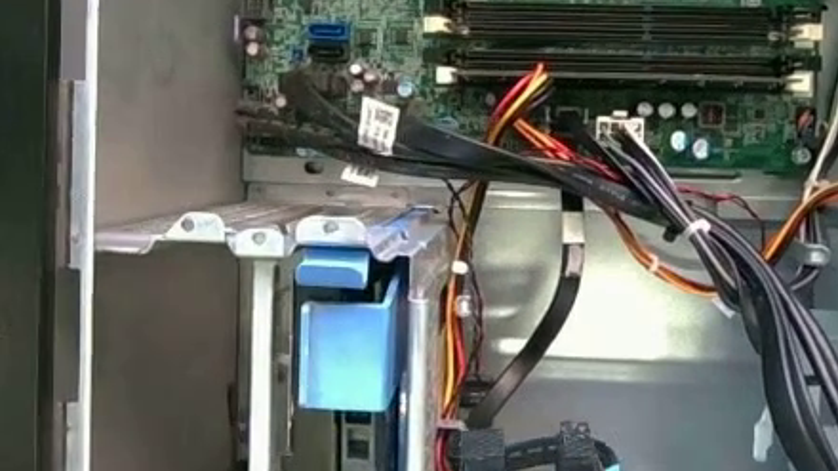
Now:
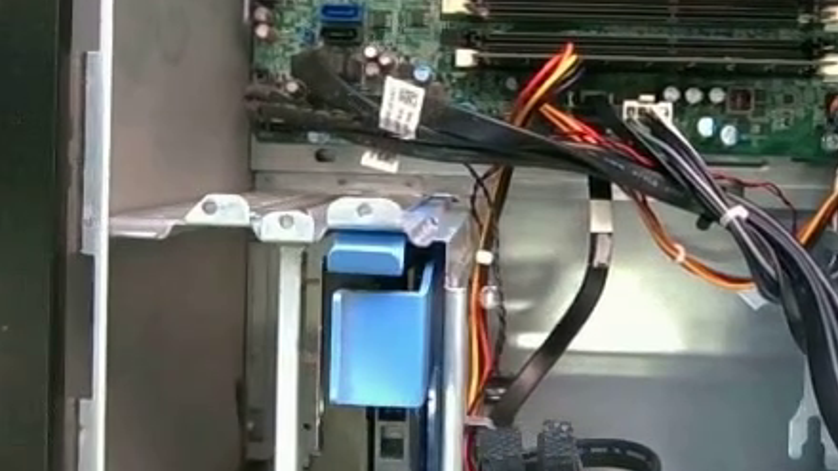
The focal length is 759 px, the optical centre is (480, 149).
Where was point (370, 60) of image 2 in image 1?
[355, 76]
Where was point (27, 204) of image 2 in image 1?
[18, 223]
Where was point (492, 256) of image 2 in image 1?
[467, 266]
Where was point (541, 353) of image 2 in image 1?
[521, 358]
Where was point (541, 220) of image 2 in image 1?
[522, 229]
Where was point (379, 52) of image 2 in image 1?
[364, 69]
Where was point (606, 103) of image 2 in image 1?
[579, 120]
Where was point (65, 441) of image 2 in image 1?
[54, 441]
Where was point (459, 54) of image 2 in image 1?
[440, 71]
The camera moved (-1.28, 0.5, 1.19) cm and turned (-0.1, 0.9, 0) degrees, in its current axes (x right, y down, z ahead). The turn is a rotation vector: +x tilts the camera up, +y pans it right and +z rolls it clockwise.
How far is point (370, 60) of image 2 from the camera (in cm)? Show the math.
Same point in image 1: (355, 76)
Lens distortion: small
Corrected for the turn = (355, 76) rotated by (0.1, -0.9, 0) degrees = (343, 74)
Shift in x = 343 - 370 = -27 px
Pixels from centre = 343 - 480 = -137 px
Depth = (focal length * move right - pixels from centre * move ahead) / shift = (759 * (-1.28) - (-137) * 1.19) / (-27) = (-971.52 - (-163.03)) / (-27) = -808.49 / (-27) = 29.9 cm
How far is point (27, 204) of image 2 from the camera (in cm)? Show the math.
Same point in image 1: (18, 223)
Lens distortion: small
Corrected for the turn = (18, 223) rotated by (0.1, -0.9, 0) degrees = (2, 222)
Shift in x = 2 - 27 = -25 px
Pixels from centre = 2 - 480 = -478 px
Depth = (focal length * move right - pixels from centre * move ahead) / shift = (759 * (-1.28) - (-478) * 1.19) / (-25) = (-971.52 - (-568.82)) / (-25) = -402.7 / (-25) = 16.1 cm
